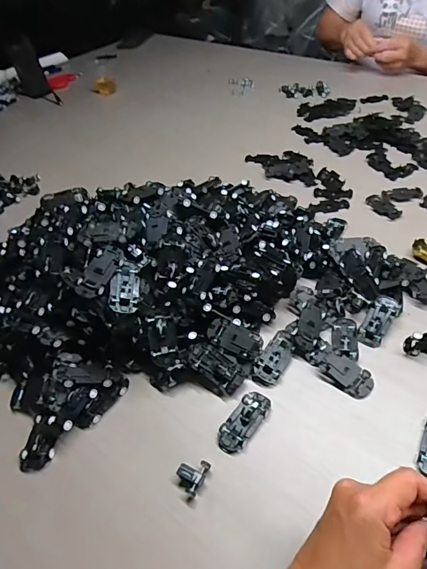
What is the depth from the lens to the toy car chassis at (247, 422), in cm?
42.8
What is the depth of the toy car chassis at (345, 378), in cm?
45.7
